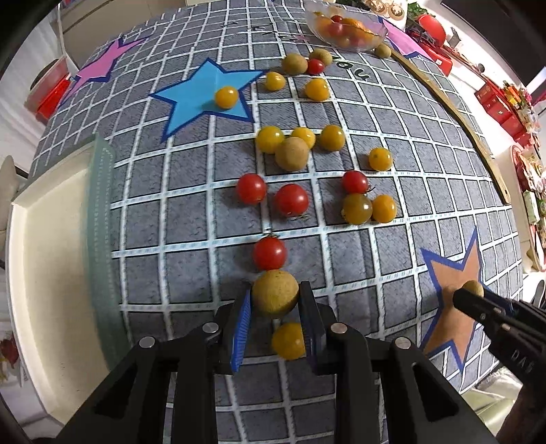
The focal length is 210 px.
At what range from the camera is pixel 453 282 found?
140 millimetres

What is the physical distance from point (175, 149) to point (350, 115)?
164 mm

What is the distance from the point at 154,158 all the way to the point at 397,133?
235 mm

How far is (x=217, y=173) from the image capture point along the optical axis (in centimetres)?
15.6

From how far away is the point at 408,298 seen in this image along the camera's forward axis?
0.137 meters

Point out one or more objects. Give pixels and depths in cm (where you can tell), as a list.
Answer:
- tan longan (275,293): 10.6 cm
- red tomato (269,252): 12.8 cm
- white tray (50,259)
- grey checked cloth (393,112): 18.6 cm
- blue star (204,98): 17.8 cm
- yellow tomato (289,340): 11.4 cm

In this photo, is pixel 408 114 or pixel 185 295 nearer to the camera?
pixel 185 295

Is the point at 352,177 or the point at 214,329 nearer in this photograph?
the point at 214,329

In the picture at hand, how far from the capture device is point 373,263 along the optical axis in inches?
5.63

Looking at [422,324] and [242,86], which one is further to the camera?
[242,86]

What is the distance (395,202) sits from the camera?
0.516 feet

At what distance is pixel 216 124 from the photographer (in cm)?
16.9

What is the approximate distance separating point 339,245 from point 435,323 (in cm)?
12.2

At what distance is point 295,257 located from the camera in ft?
0.468

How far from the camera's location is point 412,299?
5.36 inches

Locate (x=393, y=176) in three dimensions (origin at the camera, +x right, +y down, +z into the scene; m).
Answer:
(0.107, -0.042, 0.164)

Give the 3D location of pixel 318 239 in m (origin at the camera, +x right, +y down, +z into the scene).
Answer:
(0.032, 0.012, 0.146)

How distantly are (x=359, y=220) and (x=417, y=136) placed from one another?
143 millimetres
